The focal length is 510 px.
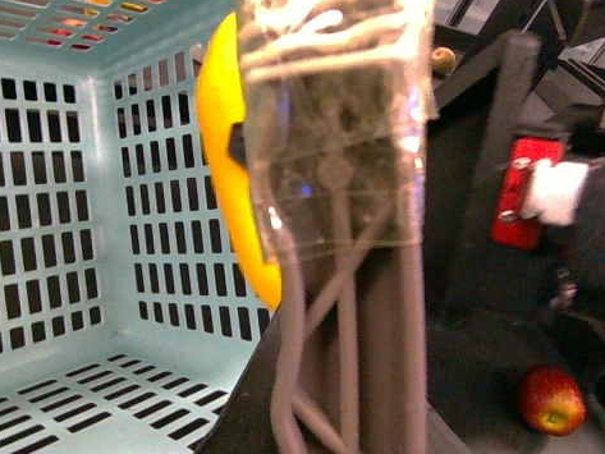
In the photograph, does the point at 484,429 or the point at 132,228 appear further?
the point at 484,429

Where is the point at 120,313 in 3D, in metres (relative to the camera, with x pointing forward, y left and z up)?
(0.362, 0.129, -0.061)

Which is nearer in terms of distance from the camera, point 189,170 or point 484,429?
point 189,170

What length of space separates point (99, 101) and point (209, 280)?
14.7 centimetres

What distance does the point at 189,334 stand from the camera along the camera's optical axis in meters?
0.32

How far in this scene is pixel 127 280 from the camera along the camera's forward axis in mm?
352

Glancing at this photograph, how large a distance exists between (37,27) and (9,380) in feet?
0.69

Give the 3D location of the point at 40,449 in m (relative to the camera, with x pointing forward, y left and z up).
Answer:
(0.238, 0.125, -0.106)

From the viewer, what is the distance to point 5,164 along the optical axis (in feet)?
0.98

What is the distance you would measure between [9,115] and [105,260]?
0.11 meters

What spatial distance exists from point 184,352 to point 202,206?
0.10 metres

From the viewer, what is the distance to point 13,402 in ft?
0.93

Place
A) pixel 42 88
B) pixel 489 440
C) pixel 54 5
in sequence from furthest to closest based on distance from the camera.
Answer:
pixel 489 440 → pixel 42 88 → pixel 54 5

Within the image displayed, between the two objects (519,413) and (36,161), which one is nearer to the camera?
(36,161)

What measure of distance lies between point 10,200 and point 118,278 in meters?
0.09

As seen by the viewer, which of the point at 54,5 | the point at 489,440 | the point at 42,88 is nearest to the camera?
the point at 54,5

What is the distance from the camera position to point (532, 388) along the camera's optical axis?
68.1cm

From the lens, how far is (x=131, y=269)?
34.8 cm

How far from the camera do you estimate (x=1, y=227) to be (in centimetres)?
29.7

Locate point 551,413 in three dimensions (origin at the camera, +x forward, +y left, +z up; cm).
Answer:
(66.5, -31.0, -23.1)

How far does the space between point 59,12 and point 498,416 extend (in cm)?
65.9

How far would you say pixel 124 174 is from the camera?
37.0 centimetres

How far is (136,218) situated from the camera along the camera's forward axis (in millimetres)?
330
